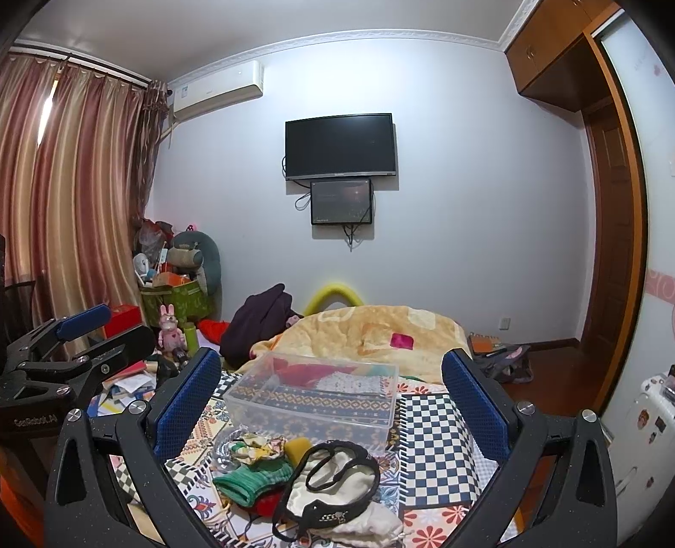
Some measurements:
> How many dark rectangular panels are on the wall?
Two
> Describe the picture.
A robot gripper reaches over a patterned surface with a clear plastic bin and a pile of small cloth items, in a cluttered room with curtains and a wall-mounted screen.
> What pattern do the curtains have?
Vertical stripes
> How do point (112, 206) and the spot near (254, 445) compare, which is closer to the camera?
spot near (254, 445)
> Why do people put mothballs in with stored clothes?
They keep away moths whose larvae eat holes in fabric.
> What's the spatial distance between the yellow sponge near (297, 449) and point (248, 301)? Use feet. Round it. Leave out the unit.
3
> What's the spatial distance between the spot near (254, 445) and point (211, 191)? Use feet. Round it. Leave out the unit.
7
> Judging from the image, how far is point (387, 210) from point (250, 149)? Use feet. Round it. Leave out the unit.
4
